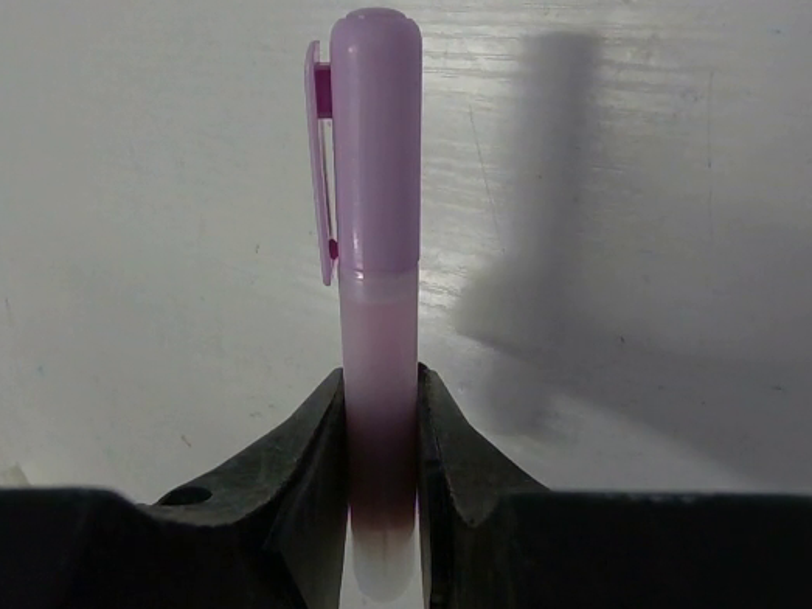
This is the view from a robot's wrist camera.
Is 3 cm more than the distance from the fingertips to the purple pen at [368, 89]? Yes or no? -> no
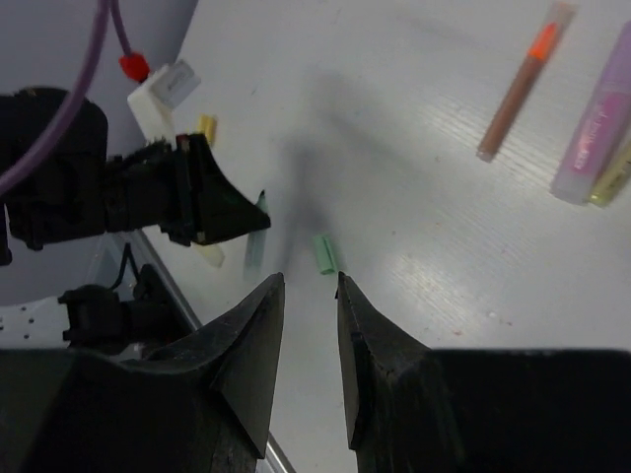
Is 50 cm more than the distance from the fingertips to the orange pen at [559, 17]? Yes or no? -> yes
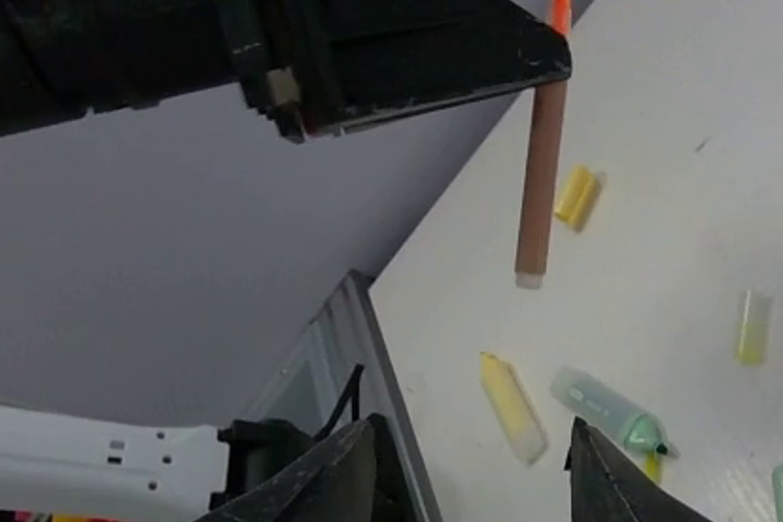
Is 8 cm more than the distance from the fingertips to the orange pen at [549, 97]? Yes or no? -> no
